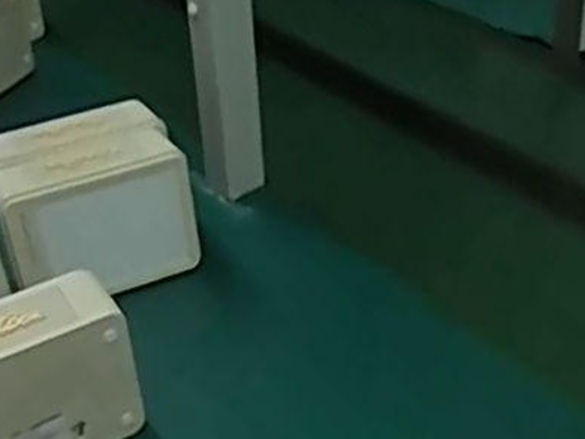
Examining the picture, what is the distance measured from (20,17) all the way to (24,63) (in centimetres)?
4.7

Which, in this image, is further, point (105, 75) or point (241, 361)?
point (105, 75)

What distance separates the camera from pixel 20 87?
1082 mm

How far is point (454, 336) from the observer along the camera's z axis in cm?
106.5

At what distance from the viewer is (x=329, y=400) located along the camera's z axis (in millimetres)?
1027

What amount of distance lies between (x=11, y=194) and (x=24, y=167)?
34 mm

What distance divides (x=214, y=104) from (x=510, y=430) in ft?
1.895

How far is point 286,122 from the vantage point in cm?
83.9

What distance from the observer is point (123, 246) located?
730 millimetres

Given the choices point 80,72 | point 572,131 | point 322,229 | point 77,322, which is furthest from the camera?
point 80,72

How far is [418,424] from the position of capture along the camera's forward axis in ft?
3.594

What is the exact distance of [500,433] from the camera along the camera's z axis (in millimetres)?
1146

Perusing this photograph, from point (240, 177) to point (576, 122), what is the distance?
1.379 ft

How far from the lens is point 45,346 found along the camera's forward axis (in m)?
0.566

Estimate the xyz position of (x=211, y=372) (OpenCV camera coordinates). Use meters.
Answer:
(-0.075, 0.141, 0.919)

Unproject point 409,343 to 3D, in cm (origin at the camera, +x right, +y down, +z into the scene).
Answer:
(12.3, 13.1, 104.8)

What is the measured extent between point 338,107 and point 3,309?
0.386m

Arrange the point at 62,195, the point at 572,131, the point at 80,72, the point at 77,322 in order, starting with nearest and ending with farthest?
the point at 77,322 < the point at 62,195 < the point at 572,131 < the point at 80,72

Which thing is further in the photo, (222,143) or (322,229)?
(322,229)

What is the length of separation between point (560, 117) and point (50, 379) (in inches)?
26.60

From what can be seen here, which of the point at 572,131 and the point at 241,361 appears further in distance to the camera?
the point at 572,131

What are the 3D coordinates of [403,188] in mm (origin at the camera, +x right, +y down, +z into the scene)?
(107, -30, 970)

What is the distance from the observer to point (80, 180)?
724 mm
